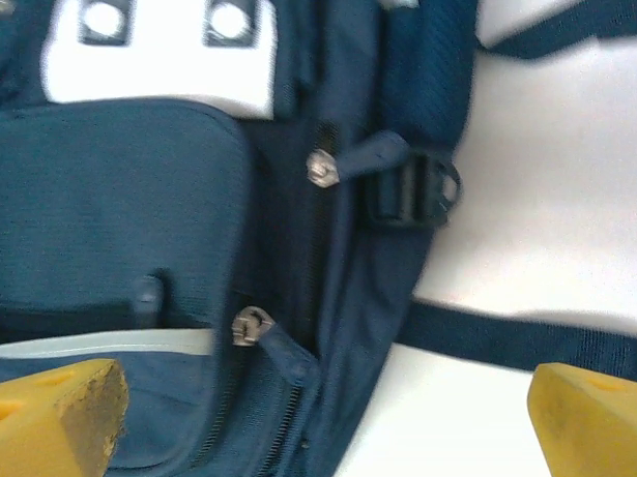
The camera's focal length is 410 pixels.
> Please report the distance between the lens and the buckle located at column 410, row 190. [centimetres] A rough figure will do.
Its depth is about 16 cm.
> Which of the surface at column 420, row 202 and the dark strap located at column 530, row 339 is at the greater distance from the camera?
The dark strap located at column 530, row 339, it's more distant.
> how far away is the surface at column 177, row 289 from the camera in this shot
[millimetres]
166 mm.
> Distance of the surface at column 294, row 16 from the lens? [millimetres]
I'd estimate 169 mm.
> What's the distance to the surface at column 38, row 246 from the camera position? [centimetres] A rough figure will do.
The depth is 19 cm.
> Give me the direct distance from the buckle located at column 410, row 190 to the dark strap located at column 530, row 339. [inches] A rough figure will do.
Just about 4 in.
